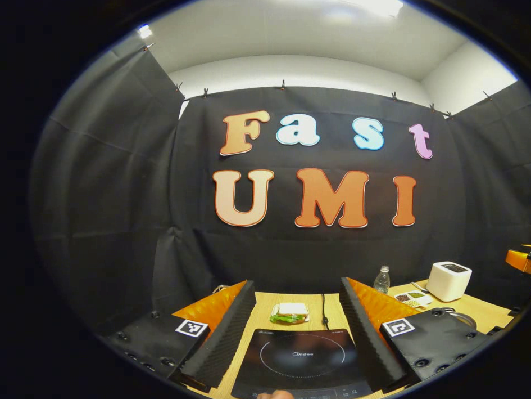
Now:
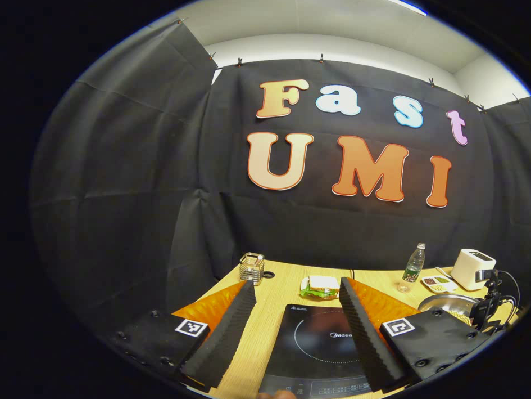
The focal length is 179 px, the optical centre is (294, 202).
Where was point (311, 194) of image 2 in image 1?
[276, 228]
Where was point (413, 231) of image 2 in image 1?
[380, 252]
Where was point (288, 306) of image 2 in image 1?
[256, 330]
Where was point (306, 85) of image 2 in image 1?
[267, 117]
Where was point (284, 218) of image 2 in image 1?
[252, 251]
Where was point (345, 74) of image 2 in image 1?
[305, 101]
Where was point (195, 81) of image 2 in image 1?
[162, 117]
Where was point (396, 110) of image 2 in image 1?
[356, 134]
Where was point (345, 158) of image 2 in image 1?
[305, 192]
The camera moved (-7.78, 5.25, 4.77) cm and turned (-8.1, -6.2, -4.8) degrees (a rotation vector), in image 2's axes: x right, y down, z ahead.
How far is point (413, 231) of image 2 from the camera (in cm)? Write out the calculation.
In image 1: (380, 252)
Lens distortion: too large to triangulate
Depth ≈ 73.4 cm
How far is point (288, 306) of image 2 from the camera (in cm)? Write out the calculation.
In image 1: (256, 330)
Lens distortion: too large to triangulate
Depth ≈ 35.9 cm
